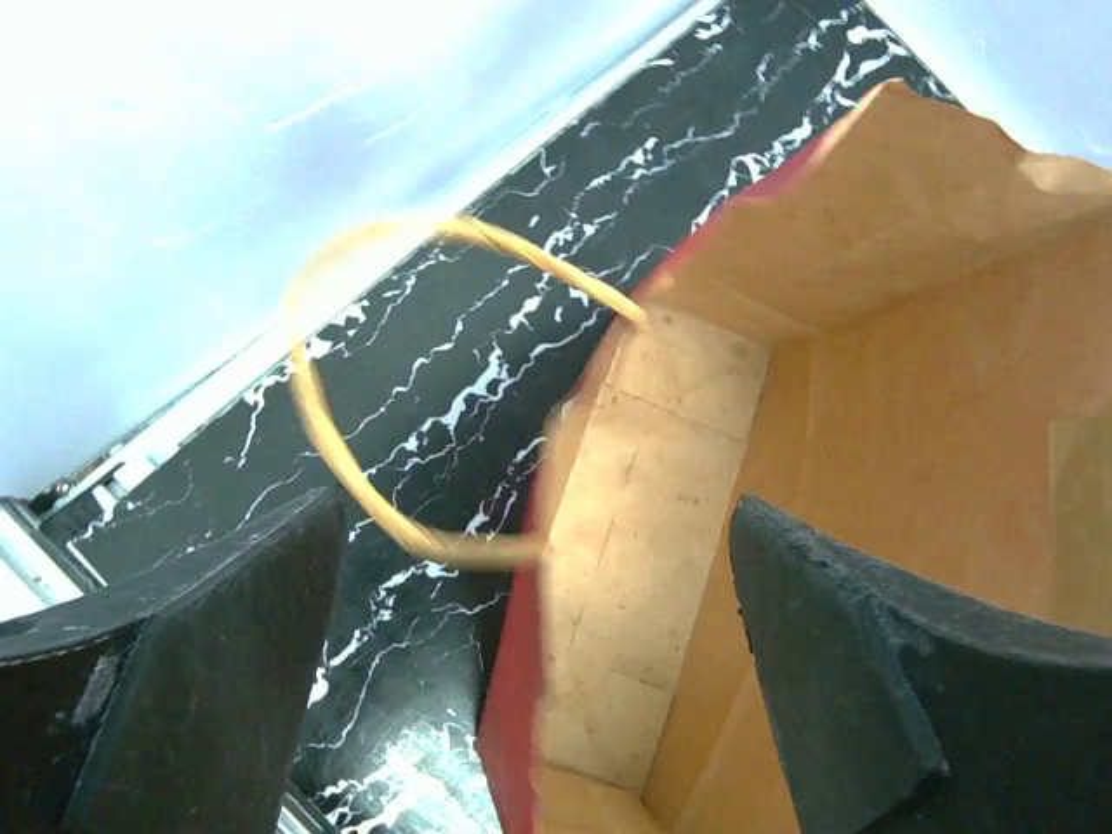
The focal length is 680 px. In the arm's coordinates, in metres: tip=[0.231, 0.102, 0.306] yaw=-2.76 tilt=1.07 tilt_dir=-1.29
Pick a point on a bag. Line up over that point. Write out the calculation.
Bag: pixel (874, 355)
Spot straight below the gripper: (457, 537)
Offset right in the image ≈ 0.202 m
Offset up in the image ≈ 0.089 m
Image right, in the arm's axes = (cos(yaw), sin(yaw)) = (cos(-2.76), sin(-2.76)) = (-0.928, -0.372)
Image up, in the arm's axes = (-sin(yaw), cos(yaw)) = (0.372, -0.928)
Move = offset right * image right + offset up * image up = 0.202 * (-0.928, -0.372) + 0.089 * (0.372, -0.928) = (-0.154, -0.158) m
New position = tip + move = (0.231, 0.102) + (-0.154, -0.158) = (0.077, -0.056) m
Distance to move = sqrt((-0.154)^2 + (-0.158)^2) = 0.221 m
Lined up before the move (within 0.02 m)? 0.221 >= 0.02, so no
